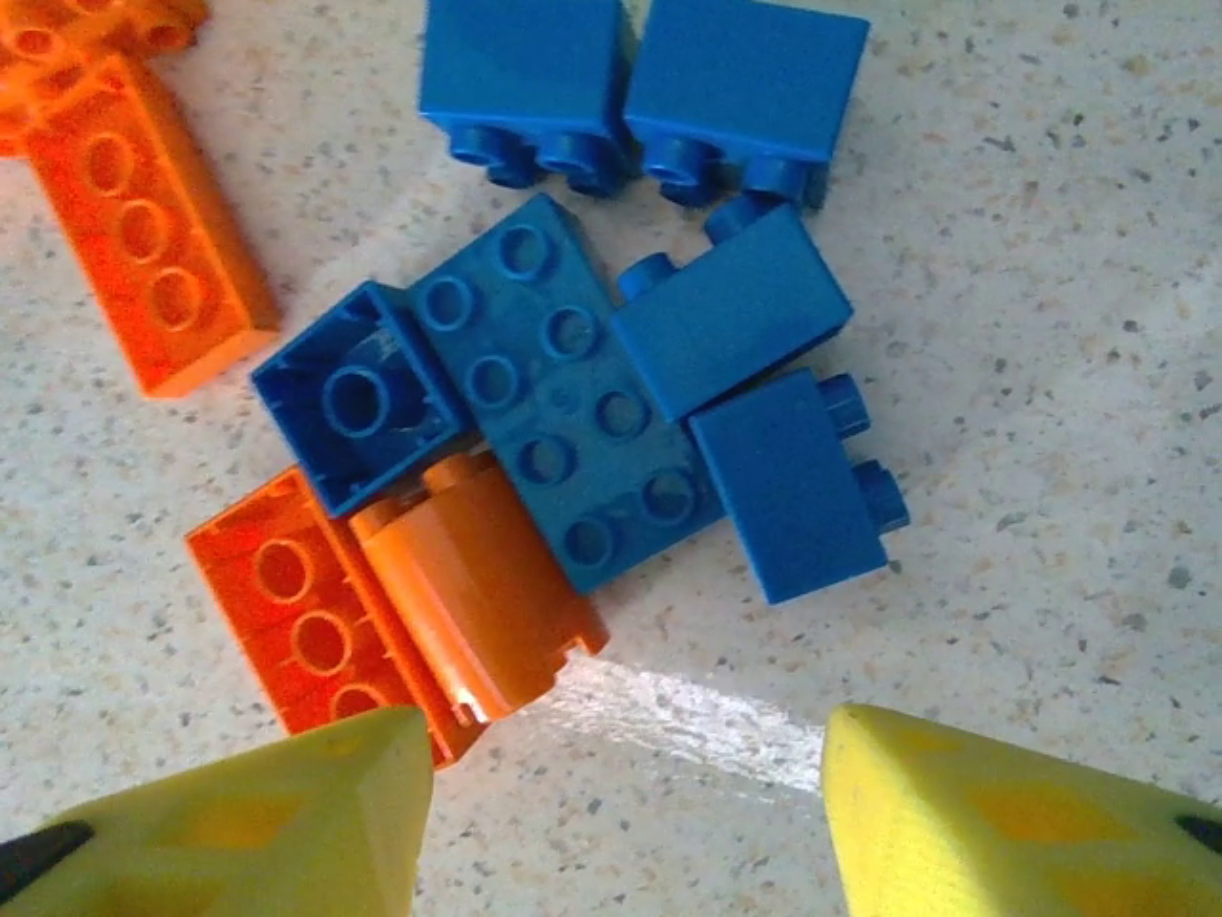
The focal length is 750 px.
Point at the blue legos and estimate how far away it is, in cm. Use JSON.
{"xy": [573, 411], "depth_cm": 12.8}
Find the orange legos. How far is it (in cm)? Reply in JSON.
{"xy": [146, 209], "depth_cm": 15.5}
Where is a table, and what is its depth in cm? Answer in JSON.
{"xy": [1070, 574], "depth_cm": 13.2}
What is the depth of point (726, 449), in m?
0.11
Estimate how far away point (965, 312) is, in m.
0.13
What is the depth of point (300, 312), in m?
0.16
